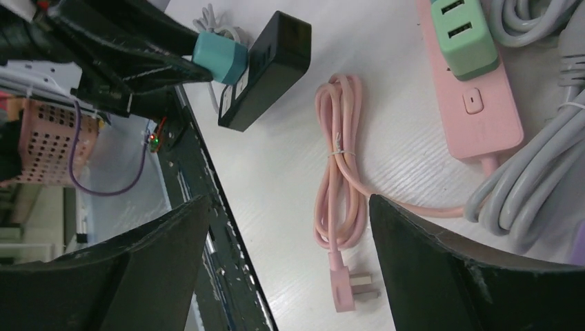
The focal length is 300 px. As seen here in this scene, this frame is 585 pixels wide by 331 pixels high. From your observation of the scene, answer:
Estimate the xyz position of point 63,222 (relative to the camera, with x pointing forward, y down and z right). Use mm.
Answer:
(4385, 830, -3382)

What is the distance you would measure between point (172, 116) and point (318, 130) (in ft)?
1.12

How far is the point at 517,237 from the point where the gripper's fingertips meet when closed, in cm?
13.7

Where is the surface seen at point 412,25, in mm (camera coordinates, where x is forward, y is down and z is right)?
(275, -131, 113)

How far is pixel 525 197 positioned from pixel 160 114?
1.828 ft

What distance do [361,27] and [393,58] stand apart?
0.196 feet

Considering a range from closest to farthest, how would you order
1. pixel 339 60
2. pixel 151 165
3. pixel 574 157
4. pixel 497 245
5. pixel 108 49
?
pixel 574 157 → pixel 497 245 → pixel 108 49 → pixel 339 60 → pixel 151 165

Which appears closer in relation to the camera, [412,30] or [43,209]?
[412,30]

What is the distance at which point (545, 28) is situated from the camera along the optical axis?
0.563ft

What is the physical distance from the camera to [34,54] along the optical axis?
25.8cm

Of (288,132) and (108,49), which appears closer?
(108,49)

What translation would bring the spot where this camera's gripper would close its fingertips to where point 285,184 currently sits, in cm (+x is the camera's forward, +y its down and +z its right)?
(19.7, 0.4, -0.5)

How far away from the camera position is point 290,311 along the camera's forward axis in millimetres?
309

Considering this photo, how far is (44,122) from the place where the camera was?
0.78 meters

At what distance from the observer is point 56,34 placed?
0.735 feet

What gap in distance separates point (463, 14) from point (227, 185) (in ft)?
1.09

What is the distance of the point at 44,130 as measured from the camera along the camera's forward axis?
0.78m

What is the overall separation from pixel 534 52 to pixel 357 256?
0.21m

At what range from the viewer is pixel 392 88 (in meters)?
0.28

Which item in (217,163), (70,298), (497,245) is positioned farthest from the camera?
(217,163)

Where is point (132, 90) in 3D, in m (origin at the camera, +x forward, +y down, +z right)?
(0.284, -0.073, -0.152)

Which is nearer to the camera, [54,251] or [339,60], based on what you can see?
[339,60]

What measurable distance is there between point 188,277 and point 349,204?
0.600ft

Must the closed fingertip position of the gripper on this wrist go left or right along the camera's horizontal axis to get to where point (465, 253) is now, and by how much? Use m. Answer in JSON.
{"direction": "right", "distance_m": 0.046}

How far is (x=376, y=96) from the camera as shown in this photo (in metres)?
0.29

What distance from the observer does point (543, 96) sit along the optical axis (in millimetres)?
201

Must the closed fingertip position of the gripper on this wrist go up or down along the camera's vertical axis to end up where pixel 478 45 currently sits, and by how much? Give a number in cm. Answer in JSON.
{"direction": "up", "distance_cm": 8.8}
